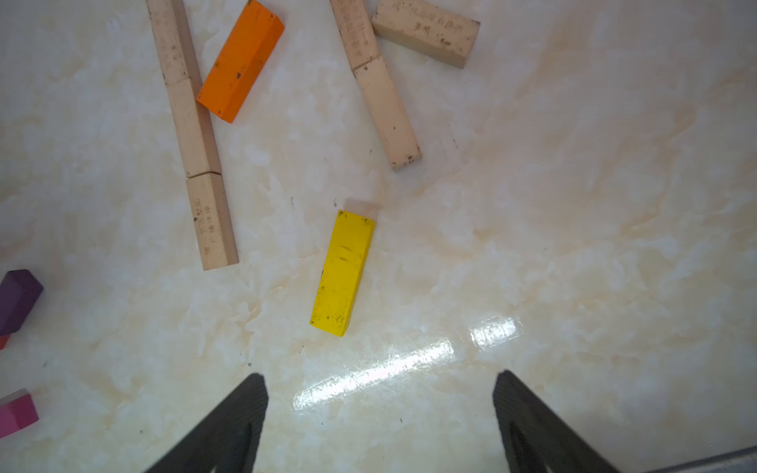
From the wrist cam's viewpoint, getting the tool on the orange block near (258, 28) means going up.
Aiming the tool tip at the yellow block near (353, 227) without moving forward requires 19 millimeters left and 2 millimeters up.
The distance between the lens and the yellow block near (353, 227) is 207 millimeters.
Looking down the gripper's axis, the fingertips are behind the wooden block near (217, 243) by 136 millimeters.
